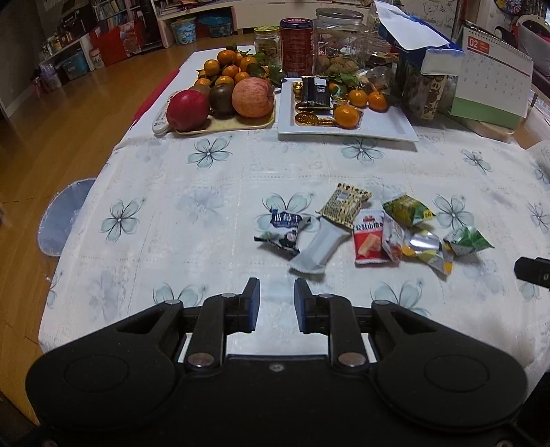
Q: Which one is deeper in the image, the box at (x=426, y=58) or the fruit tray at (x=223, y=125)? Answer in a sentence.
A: When the fruit tray at (x=223, y=125) and the box at (x=426, y=58) are compared by camera distance, the farther is the fruit tray.
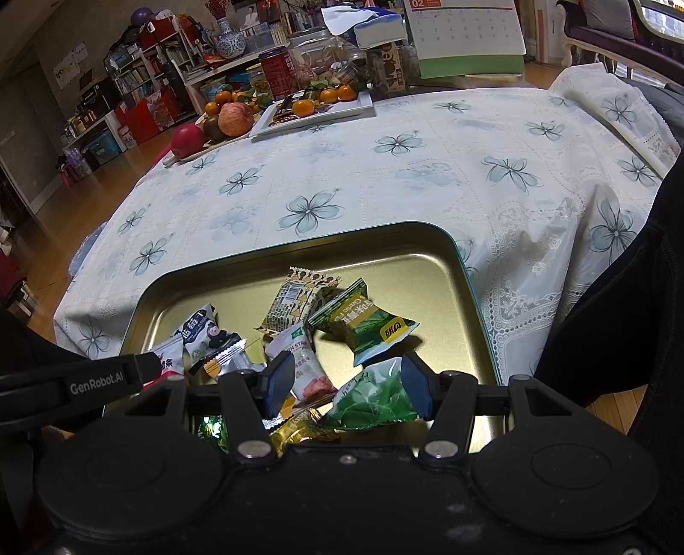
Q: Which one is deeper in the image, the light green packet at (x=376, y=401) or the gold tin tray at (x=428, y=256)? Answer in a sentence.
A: When the gold tin tray at (x=428, y=256) and the light green packet at (x=376, y=401) are compared by camera distance, the farther is the gold tin tray.
